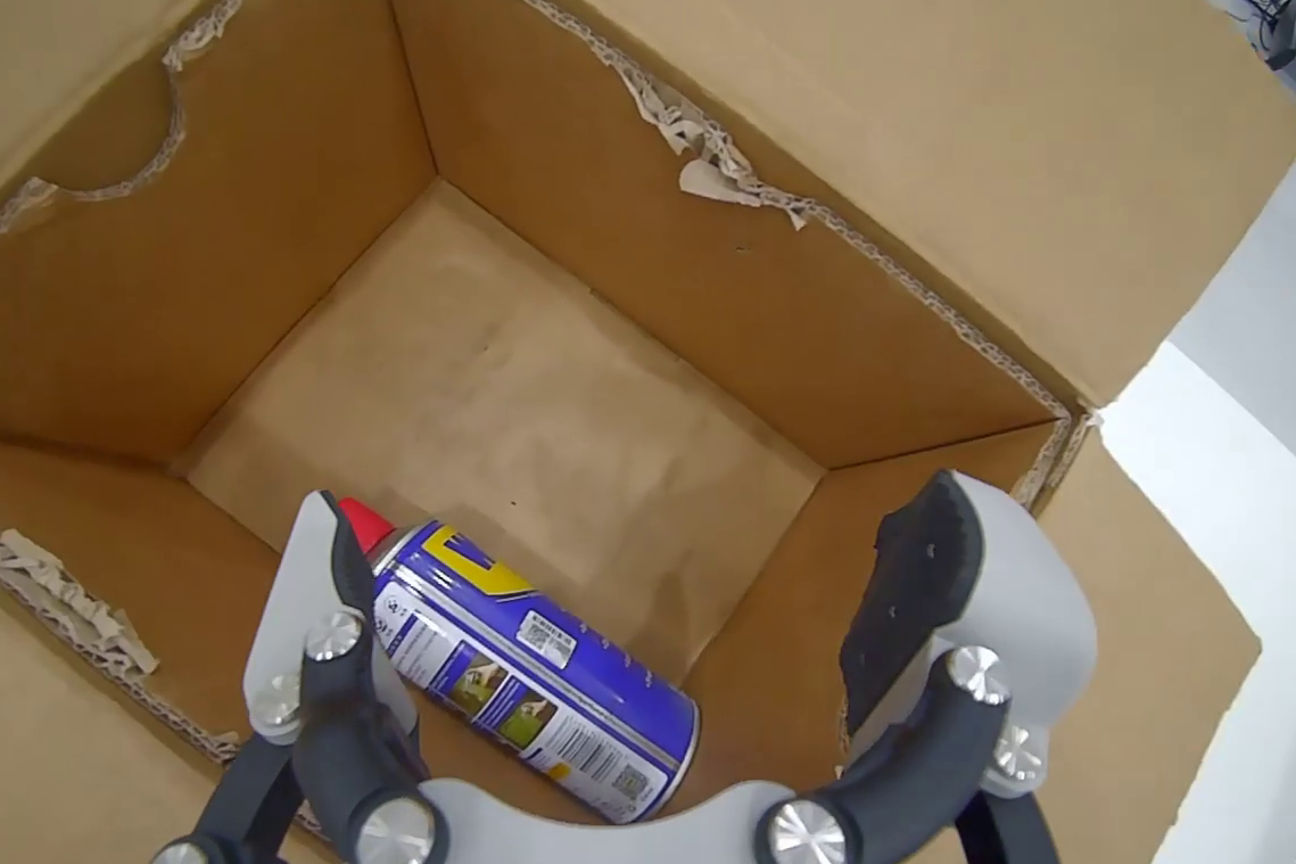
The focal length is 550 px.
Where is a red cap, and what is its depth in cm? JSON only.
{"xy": [374, 527], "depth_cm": 25.4}
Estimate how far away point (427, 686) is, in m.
0.232
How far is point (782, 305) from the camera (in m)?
0.223
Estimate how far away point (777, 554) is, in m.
0.305
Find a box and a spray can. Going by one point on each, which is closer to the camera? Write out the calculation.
Box: pixel (632, 239), depth ≈ 25.0 cm
Spray can: pixel (465, 627), depth ≈ 22.7 cm
Compare the depths: 22.7 < 25.0
Closer to the camera: spray can
